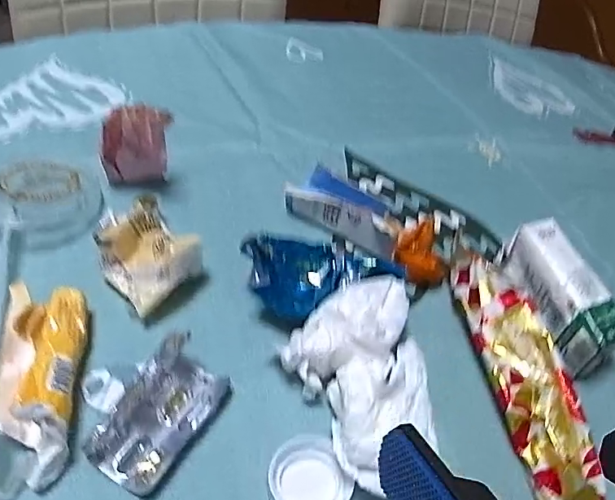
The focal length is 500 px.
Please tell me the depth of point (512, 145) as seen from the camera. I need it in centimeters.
49.1

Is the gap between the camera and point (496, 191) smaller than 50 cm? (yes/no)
Yes.

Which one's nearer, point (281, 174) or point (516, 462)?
point (516, 462)

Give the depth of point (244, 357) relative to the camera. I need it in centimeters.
25.9

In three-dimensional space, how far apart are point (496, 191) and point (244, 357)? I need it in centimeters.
28.2

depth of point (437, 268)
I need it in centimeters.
31.5

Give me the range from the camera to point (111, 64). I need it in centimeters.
46.4

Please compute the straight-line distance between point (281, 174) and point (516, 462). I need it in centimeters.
25.5

